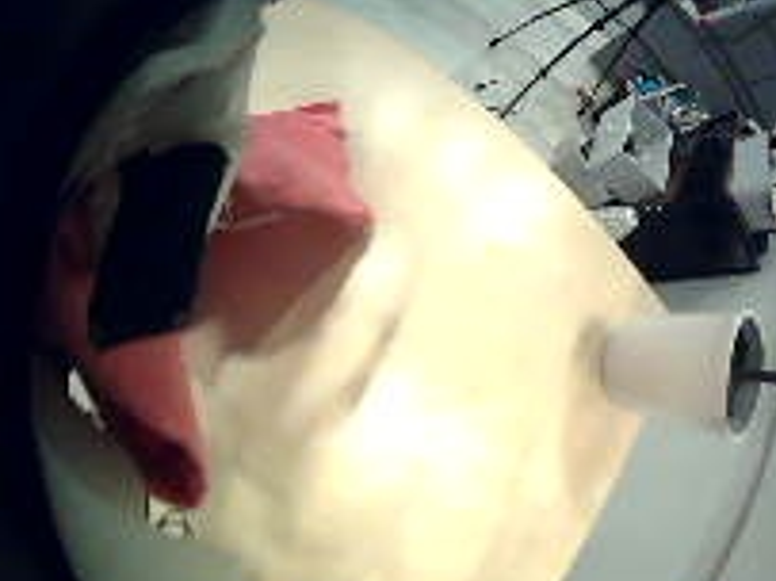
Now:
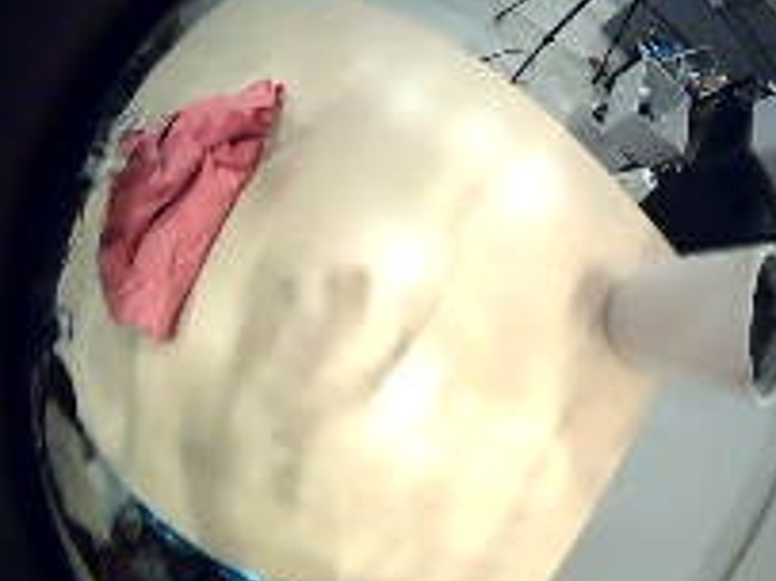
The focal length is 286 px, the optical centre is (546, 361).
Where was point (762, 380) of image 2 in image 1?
[735, 419]
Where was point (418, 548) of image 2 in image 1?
[434, 575]
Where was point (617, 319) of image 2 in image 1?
[611, 365]
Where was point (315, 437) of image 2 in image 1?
[342, 479]
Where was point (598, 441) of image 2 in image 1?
[591, 470]
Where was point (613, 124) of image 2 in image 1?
[598, 159]
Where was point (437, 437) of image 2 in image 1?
[455, 475]
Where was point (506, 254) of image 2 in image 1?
[517, 310]
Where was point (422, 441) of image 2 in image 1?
[442, 479]
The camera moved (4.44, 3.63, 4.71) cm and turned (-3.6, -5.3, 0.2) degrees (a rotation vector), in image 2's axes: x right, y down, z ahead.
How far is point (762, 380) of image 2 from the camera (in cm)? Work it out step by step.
Same point in image 1: (735, 419)
Lens distortion: too large to triangulate
Depth: about 33.4 cm
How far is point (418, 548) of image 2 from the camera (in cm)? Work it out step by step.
Same point in image 1: (434, 575)
Lens distortion: too large to triangulate
Depth: about 32.6 cm
